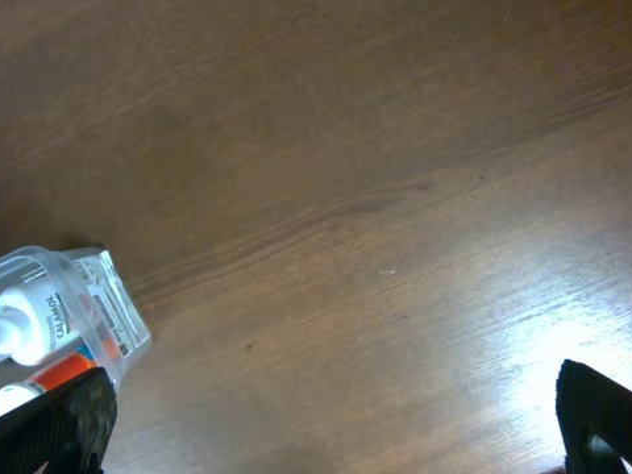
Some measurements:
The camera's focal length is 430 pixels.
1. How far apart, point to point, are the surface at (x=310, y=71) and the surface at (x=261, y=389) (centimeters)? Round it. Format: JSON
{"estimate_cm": 30}
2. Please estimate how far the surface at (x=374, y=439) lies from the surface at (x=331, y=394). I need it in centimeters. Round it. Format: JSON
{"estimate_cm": 6}
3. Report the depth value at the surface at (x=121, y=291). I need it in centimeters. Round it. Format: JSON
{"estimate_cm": 40}
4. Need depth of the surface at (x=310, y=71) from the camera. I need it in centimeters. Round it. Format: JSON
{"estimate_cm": 38}
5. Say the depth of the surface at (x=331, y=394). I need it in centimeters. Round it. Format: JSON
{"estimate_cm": 42}
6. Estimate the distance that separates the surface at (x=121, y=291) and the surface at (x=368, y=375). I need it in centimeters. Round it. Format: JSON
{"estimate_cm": 25}
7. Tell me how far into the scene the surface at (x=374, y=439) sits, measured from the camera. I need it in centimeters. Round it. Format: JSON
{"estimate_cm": 42}
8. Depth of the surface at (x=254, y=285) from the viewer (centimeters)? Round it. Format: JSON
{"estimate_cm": 41}
